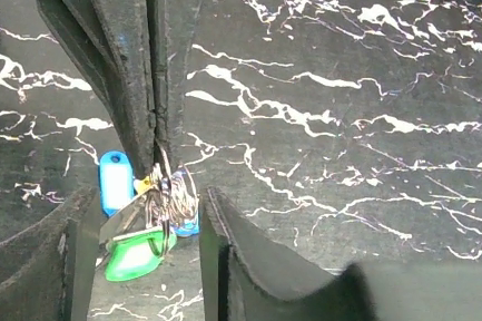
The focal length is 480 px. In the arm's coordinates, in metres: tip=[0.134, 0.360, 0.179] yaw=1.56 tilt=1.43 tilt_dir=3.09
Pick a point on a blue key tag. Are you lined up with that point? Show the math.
Blue key tag: pixel (114, 166)
Where the gripper would land if lowered straight down: (136, 218)
Offset right in the image ≈ 0.006 m (measured in the arm's xy plane; from this camera angle, the point appears left of the landing spot)
Offset up in the image ≈ 0.092 m
Image right, in the arm's axes = (cos(yaw), sin(yaw)) = (cos(1.56), sin(1.56)) = (0.011, 1.000)
Image up, in the arm's axes = (-sin(yaw), cos(yaw)) = (-1.000, 0.011)
Move = offset right * image right + offset up * image up = 0.006 * (0.011, 1.000) + 0.092 * (-1.000, 0.011) = (-0.092, 0.007) m
New position = tip + move = (0.134, 0.360) + (-0.092, 0.007) = (0.042, 0.367) m
Distance to move = sqrt((-0.092)^2 + 0.007^2) = 0.092 m
Lined up (within 0.02 m)? 0.092 >= 0.02, so no
